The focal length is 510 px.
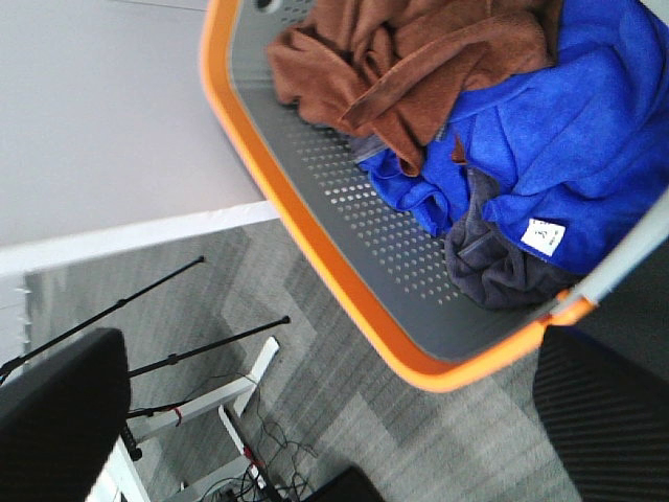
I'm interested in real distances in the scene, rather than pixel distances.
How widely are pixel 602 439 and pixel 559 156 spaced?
302mm

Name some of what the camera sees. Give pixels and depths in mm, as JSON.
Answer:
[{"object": "blue towel", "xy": [585, 115], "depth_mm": 348}, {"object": "dark grey cloth", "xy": [502, 267], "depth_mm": 415}]

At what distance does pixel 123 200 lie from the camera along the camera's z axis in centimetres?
42.0

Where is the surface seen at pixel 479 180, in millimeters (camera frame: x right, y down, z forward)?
(124, -40, 435)

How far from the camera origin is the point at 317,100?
0.48m

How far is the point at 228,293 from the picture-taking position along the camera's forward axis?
2.21 m

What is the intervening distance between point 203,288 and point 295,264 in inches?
29.71

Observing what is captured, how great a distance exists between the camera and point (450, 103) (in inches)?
16.22

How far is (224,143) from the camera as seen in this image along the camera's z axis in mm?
538

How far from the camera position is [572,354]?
0.11 m

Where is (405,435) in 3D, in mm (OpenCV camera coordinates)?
(216, 619, 1549)

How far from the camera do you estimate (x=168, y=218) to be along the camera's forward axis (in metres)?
0.43

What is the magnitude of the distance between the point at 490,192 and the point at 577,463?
34.3 cm

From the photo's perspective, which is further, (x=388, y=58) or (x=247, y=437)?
(x=247, y=437)

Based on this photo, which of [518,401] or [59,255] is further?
[518,401]

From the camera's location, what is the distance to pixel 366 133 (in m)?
0.47

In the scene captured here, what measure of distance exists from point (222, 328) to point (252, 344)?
24.2 cm
